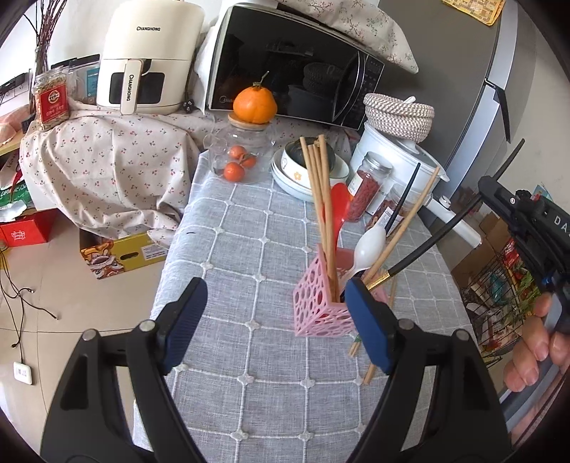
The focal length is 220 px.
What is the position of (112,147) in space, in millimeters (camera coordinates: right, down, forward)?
(-348, -164, 352)

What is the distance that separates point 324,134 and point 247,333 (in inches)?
23.36

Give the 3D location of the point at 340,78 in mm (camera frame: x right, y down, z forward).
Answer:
(168, -377, 461)

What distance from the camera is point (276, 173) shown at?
0.440 meters

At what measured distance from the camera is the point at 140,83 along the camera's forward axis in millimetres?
328

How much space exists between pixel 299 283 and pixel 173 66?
1.630ft

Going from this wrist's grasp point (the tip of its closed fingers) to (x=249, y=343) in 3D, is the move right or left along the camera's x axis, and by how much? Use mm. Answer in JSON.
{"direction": "left", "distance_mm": 30}

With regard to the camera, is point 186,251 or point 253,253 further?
point 253,253

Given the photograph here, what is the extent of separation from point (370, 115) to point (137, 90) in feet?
1.590

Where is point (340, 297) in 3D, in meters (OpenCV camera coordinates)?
(0.071, 0.080, 0.222)

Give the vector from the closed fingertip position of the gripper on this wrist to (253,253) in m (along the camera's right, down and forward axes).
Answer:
(-0.032, 0.008, 0.193)

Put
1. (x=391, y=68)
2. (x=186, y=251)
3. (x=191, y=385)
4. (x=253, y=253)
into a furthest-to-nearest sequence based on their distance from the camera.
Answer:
(x=391, y=68), (x=253, y=253), (x=186, y=251), (x=191, y=385)

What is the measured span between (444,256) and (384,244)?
3.906ft

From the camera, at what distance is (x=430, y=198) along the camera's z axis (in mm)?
436

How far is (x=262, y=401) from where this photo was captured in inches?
6.99

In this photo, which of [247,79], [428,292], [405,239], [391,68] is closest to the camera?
[428,292]

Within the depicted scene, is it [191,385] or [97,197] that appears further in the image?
[97,197]

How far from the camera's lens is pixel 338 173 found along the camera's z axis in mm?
459

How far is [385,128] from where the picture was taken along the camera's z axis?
1.282 feet

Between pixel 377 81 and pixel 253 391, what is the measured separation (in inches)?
28.99

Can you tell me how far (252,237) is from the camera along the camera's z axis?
0.346 metres

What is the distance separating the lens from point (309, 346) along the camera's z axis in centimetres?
24.1

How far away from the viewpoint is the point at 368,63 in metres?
0.434

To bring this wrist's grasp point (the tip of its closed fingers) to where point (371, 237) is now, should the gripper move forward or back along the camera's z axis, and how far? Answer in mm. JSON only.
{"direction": "forward", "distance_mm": 89}

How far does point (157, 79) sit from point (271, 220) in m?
0.394

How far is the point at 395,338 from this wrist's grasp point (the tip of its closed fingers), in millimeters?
80

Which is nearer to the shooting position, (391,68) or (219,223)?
(219,223)
